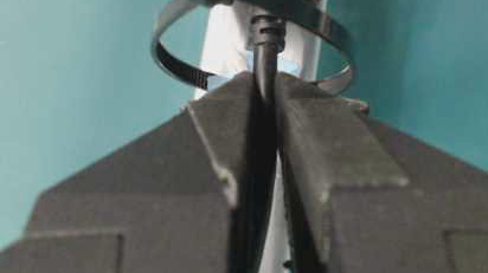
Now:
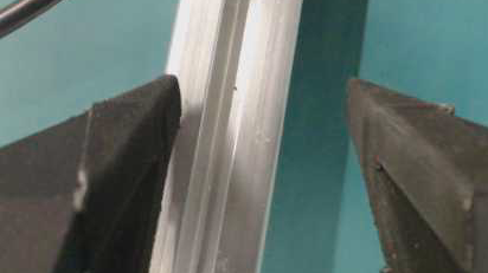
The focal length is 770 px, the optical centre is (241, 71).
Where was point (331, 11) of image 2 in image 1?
hidden
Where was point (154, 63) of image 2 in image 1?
hidden
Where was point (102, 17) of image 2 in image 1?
hidden
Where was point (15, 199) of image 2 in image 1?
on the gripper
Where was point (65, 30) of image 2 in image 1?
hidden
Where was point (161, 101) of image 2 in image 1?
on the gripper
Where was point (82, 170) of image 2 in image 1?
on the gripper
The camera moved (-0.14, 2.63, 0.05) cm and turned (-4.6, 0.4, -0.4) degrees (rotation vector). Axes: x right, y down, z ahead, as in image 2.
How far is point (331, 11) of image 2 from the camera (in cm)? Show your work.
In image 1: hidden, so can't triangulate
Depth ≈ 21.5 cm
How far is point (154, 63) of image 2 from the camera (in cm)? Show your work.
In image 1: hidden, so can't triangulate
Depth ≈ 20.8 cm
